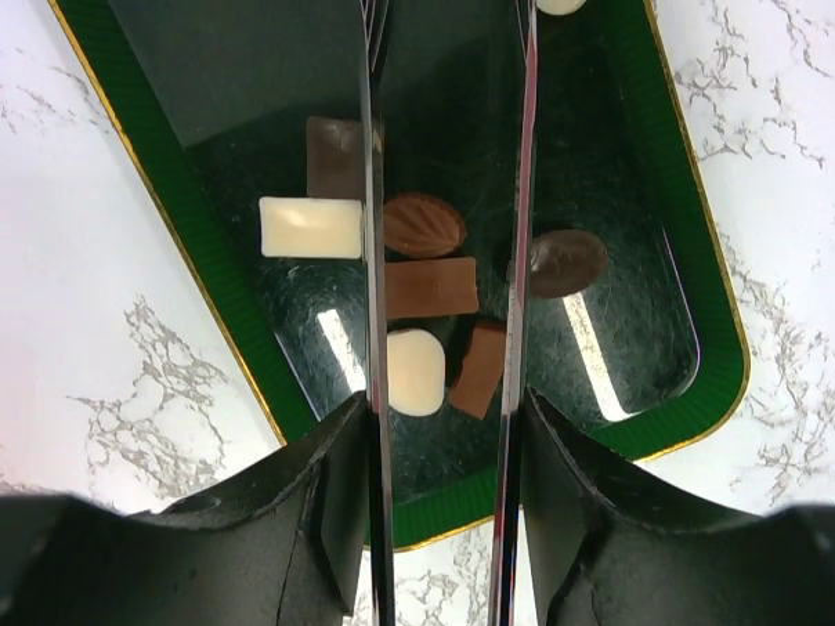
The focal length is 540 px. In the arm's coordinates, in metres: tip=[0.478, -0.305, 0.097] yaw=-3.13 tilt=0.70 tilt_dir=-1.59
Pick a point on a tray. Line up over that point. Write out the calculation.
Tray: pixel (640, 358)
Spot straight below the gripper: (442, 354)
Offset right in the image ≈ 0.084 m
Offset up in the image ≈ -0.007 m
Image right, in the arm's axes = (cos(yaw), sin(yaw)) = (cos(-3.13), sin(-3.13)) = (-1.000, -0.012)
Image up, in the arm's axes = (-sin(yaw), cos(yaw)) = (0.012, -1.000)
Move = offset right × image right + offset up × image up = 0.084 × (-1.000, -0.012) + (-0.007) × (0.012, -1.000) = (-0.084, 0.006) m
Target = tip + move = (0.478, -0.305) + (-0.084, 0.006) = (0.394, -0.299) m
Distance to move = √((-0.084)² + 0.006²) = 0.084 m
Lined up before moving (within 0.02 m)? 0.084 ≥ 0.02, so no
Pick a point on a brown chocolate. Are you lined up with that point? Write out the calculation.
Brown chocolate: pixel (425, 289)
Spot straight below the gripper: (442, 354)
Offset right in the image ≈ -0.006 m
Offset up in the image ≈ 0.025 m
Image right, in the arm's axes = (cos(yaw), sin(yaw)) = (cos(-3.13), sin(-3.13)) = (-1.000, -0.012)
Image up, in the arm's axes = (-sin(yaw), cos(yaw)) = (0.012, -1.000)
Move = offset right × image right + offset up × image up = -0.006 × (-1.000, -0.012) + 0.025 × (0.012, -1.000) = (0.006, -0.025) m
Target = tip + move = (0.478, -0.305) + (0.006, -0.025) = (0.484, -0.330) m
Distance to move = √(0.006² + (-0.025)²) = 0.026 m
Lined up (within 0.02 m)? 0.026 ≥ 0.02, so no
